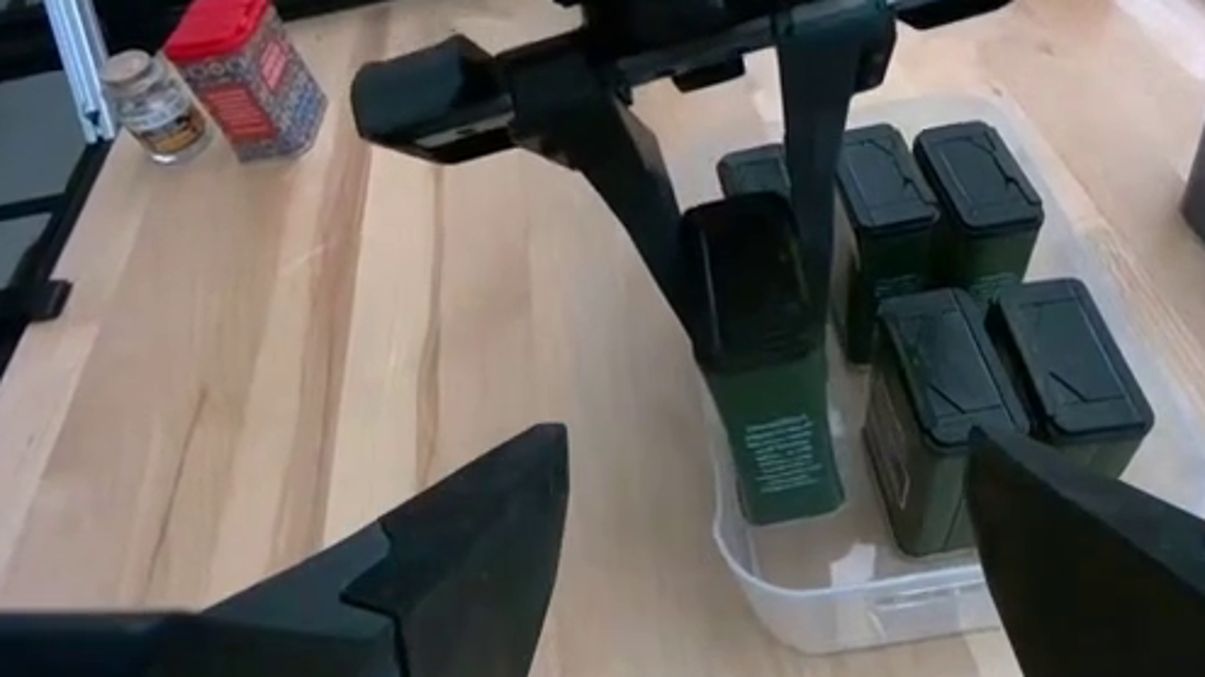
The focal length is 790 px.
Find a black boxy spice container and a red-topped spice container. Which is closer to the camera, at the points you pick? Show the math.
Black boxy spice container: pixel (1091, 415), depth ~ 22.1 cm
Red-topped spice container: pixel (237, 59), depth ~ 43.4 cm
Compare the depths: 22.1 < 43.4
Closer: black boxy spice container
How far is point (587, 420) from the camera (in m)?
0.343
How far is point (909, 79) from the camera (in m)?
0.465
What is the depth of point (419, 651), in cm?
6.1
